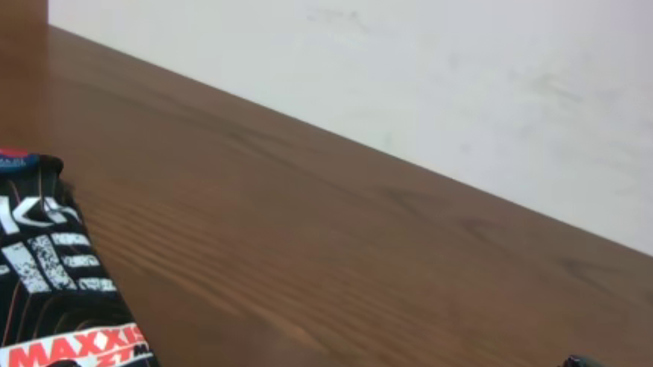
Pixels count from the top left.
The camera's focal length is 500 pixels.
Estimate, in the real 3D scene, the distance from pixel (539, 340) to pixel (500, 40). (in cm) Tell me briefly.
Roughly 31.9 cm in a straight line.

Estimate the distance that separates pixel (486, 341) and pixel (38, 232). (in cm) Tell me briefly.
Estimated: 32.5 cm.

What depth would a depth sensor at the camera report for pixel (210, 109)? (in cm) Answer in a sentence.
It's 59.3 cm away.

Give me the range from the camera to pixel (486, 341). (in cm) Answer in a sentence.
Pixel (486, 341) sits about 37.5 cm away.

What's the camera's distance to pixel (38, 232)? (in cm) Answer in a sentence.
I'd estimate 30.5 cm.

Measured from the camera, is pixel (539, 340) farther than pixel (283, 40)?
no

